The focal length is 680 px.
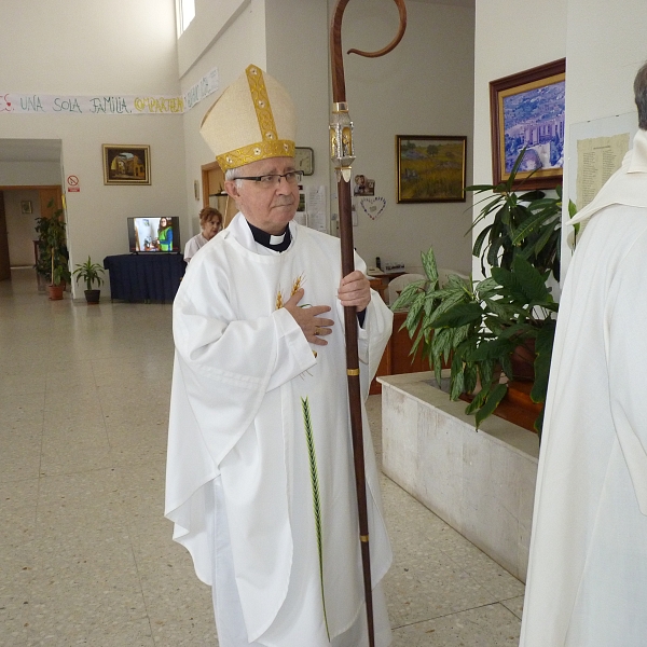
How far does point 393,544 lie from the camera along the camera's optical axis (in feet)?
8.76

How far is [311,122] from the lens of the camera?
6.25 metres

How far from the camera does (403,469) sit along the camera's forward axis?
3.15 meters

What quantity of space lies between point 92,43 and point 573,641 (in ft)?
34.2

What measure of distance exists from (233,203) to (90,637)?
4.68ft

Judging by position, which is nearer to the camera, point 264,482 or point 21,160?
point 264,482

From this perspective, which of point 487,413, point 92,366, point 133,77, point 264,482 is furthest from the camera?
point 133,77

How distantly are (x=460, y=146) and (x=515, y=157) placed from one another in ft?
11.9

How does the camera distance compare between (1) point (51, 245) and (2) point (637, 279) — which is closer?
(2) point (637, 279)

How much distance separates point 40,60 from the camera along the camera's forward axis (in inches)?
377

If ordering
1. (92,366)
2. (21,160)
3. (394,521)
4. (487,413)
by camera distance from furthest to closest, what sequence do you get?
1. (21,160)
2. (92,366)
3. (394,521)
4. (487,413)

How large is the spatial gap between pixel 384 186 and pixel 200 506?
5.20m

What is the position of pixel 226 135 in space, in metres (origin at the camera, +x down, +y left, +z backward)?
(-0.48, 0.25, -1.73)

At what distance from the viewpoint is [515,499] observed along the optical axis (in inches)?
94.3

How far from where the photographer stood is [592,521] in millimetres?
1269

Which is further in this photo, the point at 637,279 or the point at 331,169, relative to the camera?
the point at 331,169

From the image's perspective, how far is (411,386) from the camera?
3.19m

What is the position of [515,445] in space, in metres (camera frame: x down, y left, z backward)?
(0.43, -0.68, -2.40)

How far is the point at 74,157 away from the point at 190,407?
9325 millimetres

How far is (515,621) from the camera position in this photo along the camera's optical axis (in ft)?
7.10

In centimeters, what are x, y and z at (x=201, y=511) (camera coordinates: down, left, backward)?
(54, 35, -194)

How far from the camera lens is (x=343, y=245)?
1.62 meters

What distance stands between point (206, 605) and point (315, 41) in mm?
5245
